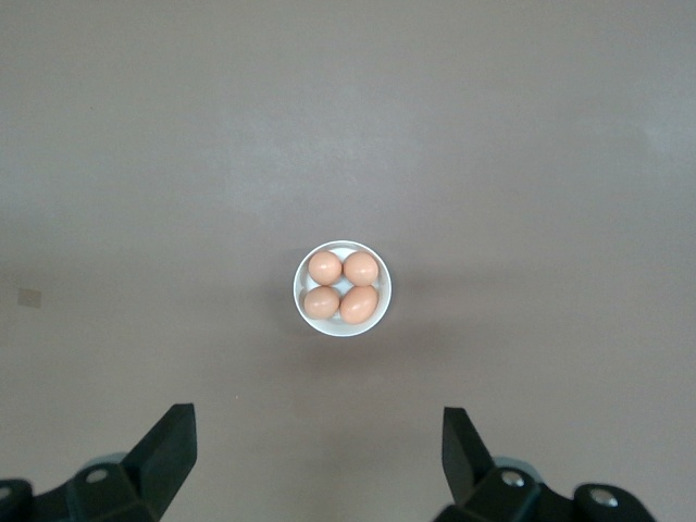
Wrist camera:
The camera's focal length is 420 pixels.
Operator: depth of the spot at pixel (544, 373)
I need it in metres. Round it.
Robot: That's 0.58 m.
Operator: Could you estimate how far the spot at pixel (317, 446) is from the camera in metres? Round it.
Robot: I'd estimate 0.59 m.
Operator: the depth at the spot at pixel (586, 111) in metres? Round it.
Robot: 0.54 m, roughly.
